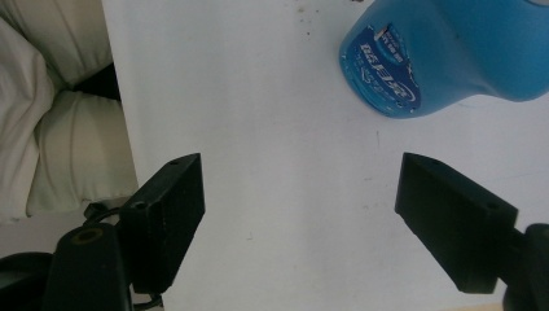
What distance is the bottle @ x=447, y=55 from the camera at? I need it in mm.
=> 125 mm
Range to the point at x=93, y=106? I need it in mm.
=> 427 mm
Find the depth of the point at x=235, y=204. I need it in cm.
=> 27.3 cm
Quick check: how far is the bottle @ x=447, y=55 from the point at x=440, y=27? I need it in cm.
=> 1.3 cm
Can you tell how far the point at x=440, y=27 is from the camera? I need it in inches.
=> 4.7 in
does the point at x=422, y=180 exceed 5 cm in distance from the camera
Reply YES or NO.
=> YES
